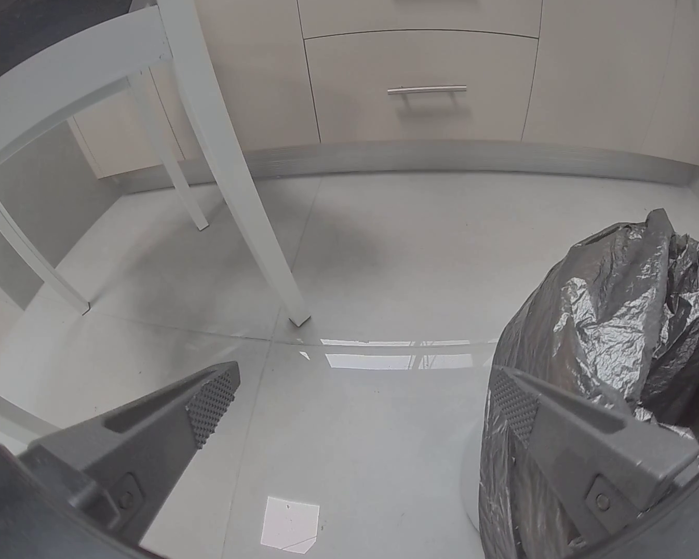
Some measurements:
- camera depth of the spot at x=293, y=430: 306 mm
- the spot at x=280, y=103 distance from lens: 488 mm
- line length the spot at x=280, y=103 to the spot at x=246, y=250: 322 mm
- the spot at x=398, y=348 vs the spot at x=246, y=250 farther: the spot at x=246, y=250
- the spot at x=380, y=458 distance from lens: 277 mm
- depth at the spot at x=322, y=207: 584 mm
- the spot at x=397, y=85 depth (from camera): 442 mm
